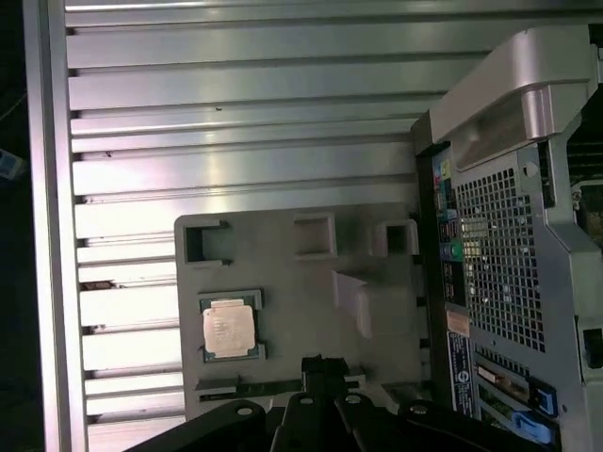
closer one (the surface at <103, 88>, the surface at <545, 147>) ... The surface at <545, 147>.
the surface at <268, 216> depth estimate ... 342 mm.
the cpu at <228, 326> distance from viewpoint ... 321 mm.
